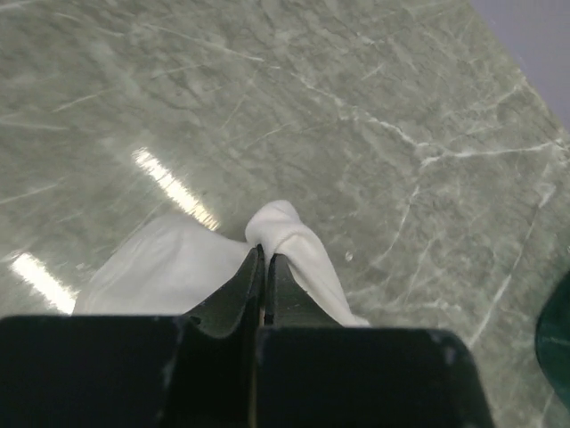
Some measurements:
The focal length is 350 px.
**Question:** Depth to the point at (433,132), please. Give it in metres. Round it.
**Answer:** 0.32 metres

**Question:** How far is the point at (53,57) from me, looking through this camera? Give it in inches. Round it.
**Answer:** 10 inches

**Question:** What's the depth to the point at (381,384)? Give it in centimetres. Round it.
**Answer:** 3 centimetres

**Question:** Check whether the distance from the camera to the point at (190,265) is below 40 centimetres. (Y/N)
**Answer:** Y

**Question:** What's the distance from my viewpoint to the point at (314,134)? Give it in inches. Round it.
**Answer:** 11 inches

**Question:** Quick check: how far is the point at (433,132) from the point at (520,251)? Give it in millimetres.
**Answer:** 148 millimetres

